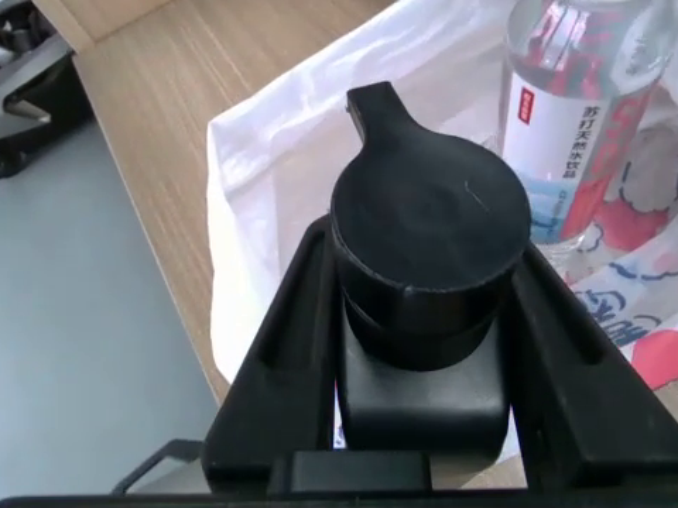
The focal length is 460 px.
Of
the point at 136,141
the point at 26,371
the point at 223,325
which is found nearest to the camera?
the point at 223,325

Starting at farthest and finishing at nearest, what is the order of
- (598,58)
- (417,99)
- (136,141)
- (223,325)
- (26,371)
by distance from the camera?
1. (26,371)
2. (136,141)
3. (417,99)
4. (223,325)
5. (598,58)

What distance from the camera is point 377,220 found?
7.4 cm

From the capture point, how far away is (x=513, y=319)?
0.092 meters

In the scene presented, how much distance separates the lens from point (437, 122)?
307 mm

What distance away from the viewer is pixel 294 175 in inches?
11.26

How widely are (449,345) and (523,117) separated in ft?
0.393

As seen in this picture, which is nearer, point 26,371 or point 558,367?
point 558,367

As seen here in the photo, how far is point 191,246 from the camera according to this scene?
334mm

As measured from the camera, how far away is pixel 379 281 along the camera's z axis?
0.069 meters

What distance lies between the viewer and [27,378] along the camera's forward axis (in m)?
1.143

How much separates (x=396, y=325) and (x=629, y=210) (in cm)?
26.5

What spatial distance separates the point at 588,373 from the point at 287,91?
0.229 m

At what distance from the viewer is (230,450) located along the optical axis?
70 mm

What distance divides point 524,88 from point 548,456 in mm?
129

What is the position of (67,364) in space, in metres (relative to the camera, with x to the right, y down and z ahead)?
(-0.647, 0.265, 1.143)

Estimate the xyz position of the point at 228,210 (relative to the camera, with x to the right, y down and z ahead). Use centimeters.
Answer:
(-5.9, -2.3, 25.3)

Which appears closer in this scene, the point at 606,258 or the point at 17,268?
the point at 606,258

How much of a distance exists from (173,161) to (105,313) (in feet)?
3.130

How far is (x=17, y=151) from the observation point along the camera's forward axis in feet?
4.571

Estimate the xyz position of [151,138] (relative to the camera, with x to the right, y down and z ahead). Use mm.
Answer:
(-156, -97, 398)

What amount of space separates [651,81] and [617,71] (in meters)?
0.017

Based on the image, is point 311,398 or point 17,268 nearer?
point 311,398
